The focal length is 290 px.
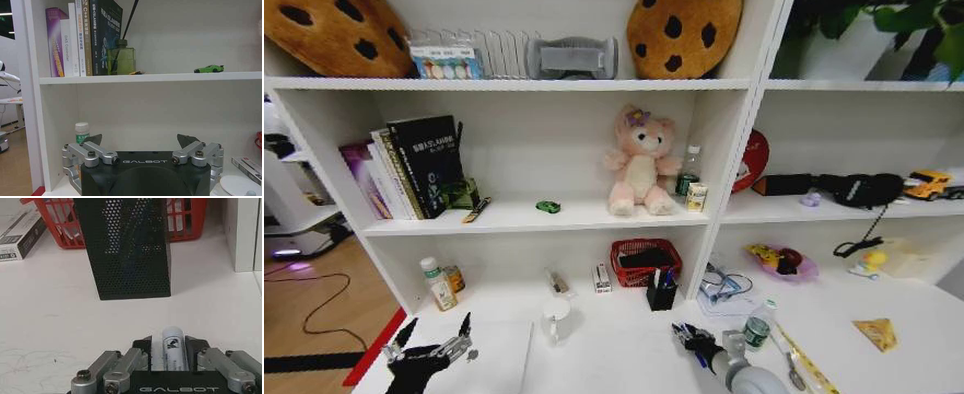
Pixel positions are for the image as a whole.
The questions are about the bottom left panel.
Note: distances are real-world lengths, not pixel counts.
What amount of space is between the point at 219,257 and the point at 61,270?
7.37 inches

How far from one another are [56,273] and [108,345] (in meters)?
0.14

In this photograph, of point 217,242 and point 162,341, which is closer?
point 162,341

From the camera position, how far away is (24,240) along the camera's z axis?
399mm

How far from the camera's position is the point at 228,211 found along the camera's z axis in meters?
0.31

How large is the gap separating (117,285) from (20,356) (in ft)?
0.34

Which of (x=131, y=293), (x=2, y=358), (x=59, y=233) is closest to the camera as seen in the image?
(x=2, y=358)

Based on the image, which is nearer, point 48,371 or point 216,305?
point 48,371

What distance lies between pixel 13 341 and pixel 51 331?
3.3cm

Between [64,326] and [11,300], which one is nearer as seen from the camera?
[64,326]

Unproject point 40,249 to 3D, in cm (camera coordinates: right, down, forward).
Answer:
(-12.6, -6.6, 41.0)

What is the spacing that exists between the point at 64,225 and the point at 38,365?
194mm

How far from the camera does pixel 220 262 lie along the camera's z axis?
1.018 ft

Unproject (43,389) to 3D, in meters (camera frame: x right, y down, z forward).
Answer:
(-0.063, 0.067, 0.216)

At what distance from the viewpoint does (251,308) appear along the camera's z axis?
0.24 m

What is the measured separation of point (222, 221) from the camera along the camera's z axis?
374 mm

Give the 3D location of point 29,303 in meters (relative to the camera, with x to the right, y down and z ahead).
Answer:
(-0.105, 0.008, 0.308)

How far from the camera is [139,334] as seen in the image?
0.24m

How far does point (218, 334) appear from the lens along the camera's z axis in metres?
0.23

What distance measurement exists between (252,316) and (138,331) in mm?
97

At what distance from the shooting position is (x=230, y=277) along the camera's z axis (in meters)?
0.28

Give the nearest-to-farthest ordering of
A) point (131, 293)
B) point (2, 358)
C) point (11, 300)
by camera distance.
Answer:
point (2, 358)
point (131, 293)
point (11, 300)

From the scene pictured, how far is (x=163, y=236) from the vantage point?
9.49 inches
